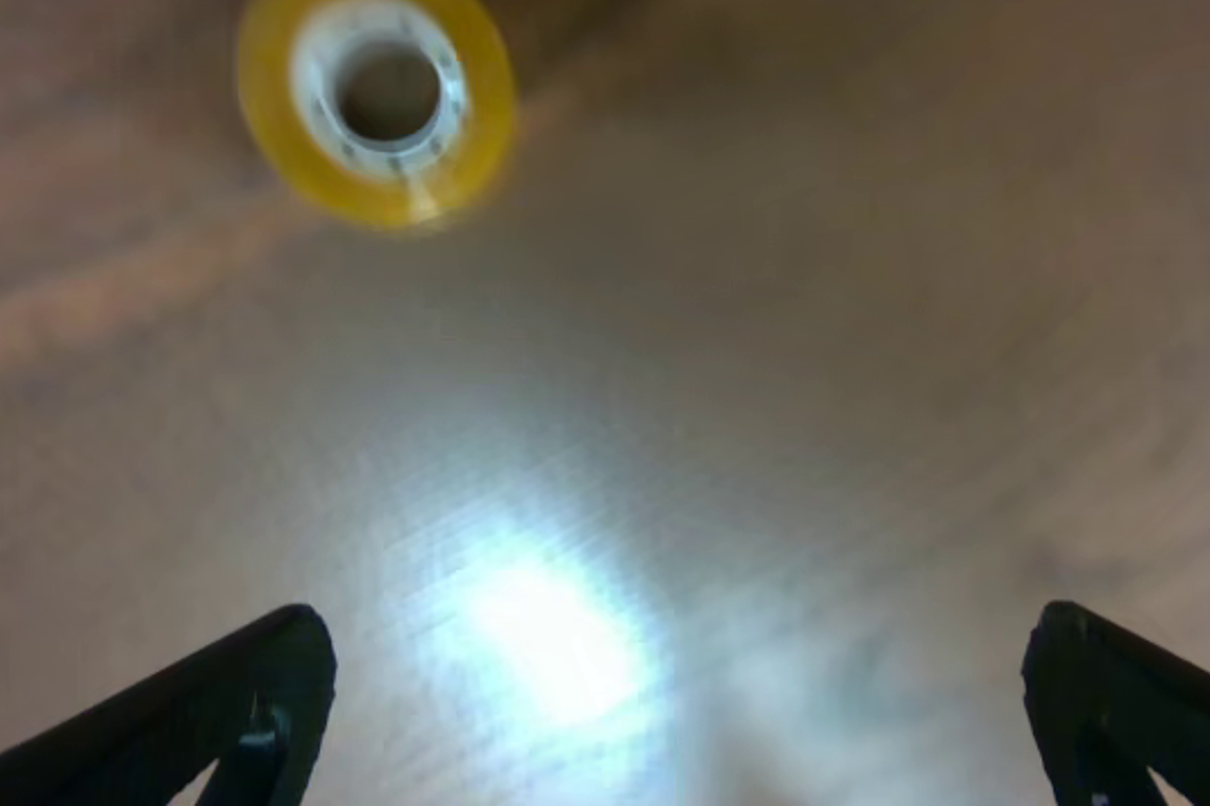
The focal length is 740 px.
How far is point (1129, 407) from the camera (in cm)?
23.1
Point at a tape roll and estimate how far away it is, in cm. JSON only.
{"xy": [380, 91], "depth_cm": 16.9}
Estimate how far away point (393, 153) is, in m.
0.160
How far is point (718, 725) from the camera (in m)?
0.233
